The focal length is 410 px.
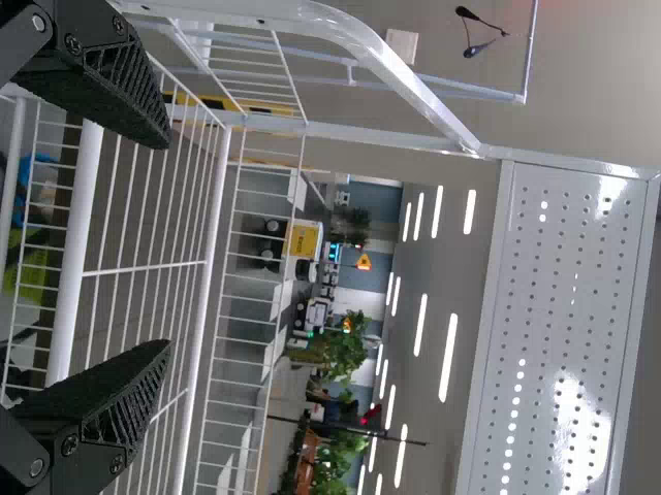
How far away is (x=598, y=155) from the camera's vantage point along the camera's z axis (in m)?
1.438

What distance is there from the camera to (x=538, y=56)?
1.465 m

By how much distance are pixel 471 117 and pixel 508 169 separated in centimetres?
109.8

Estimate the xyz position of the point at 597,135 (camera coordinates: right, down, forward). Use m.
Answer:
(0.959, -0.388, 1.439)

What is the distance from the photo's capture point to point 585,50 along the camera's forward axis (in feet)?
4.768

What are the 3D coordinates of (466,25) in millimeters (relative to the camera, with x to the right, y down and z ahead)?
(505, -810, 1490)

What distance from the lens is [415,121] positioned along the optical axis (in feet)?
4.903

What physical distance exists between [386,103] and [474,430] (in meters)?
1.261

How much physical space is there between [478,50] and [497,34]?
96 mm

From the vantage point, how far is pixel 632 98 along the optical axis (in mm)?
1433

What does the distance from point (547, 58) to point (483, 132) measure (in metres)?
0.357

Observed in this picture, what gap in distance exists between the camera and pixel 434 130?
148.7 cm

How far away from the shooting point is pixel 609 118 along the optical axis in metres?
1.437

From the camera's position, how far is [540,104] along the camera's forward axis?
57.40 inches

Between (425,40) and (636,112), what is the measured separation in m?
0.797

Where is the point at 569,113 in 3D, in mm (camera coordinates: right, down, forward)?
(864, -468, 1449)

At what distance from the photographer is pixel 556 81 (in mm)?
1456

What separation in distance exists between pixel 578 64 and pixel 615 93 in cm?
16.4
